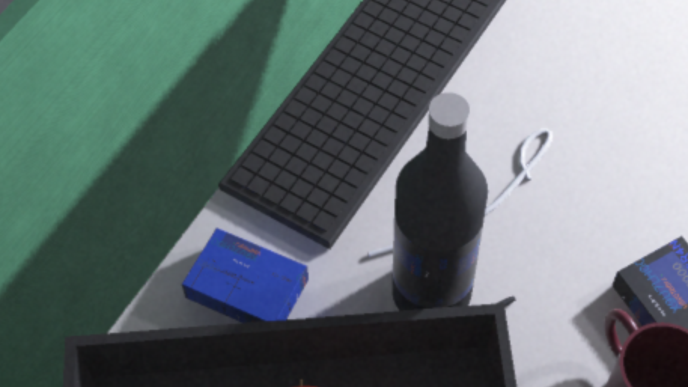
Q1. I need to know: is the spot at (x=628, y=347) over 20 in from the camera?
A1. Yep.

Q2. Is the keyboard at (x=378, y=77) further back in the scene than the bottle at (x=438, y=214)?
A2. Yep.

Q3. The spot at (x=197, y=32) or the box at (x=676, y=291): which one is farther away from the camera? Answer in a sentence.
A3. The spot at (x=197, y=32) is the farther one.

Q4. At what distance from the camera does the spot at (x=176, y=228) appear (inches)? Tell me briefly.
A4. Around 65.7 in.

